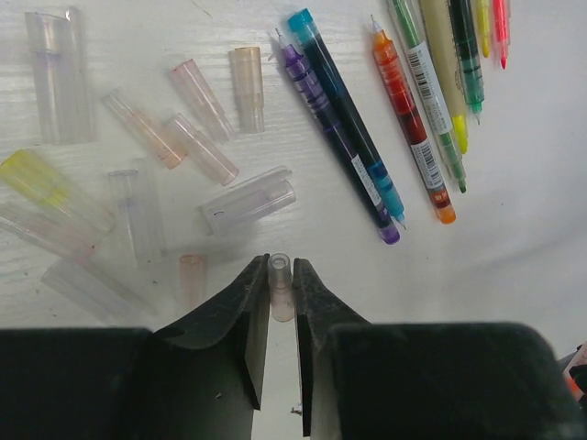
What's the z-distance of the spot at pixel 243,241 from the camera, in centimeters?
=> It's 16.6 cm away.
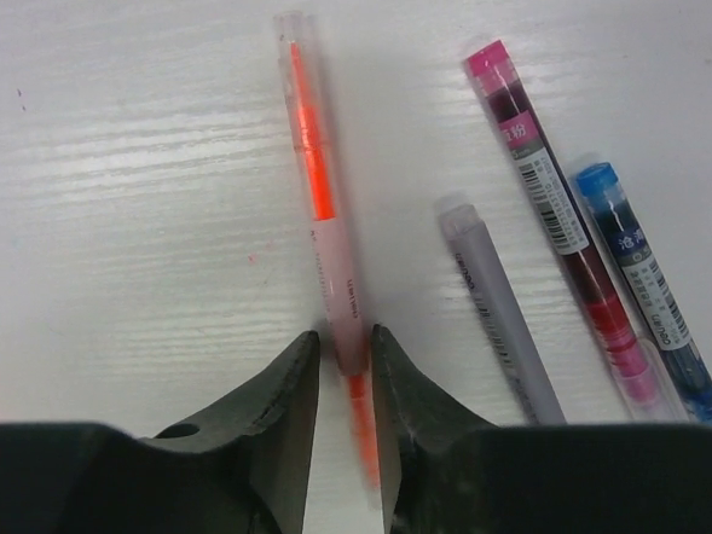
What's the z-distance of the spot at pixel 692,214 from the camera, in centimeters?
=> It's 13.0 cm away.
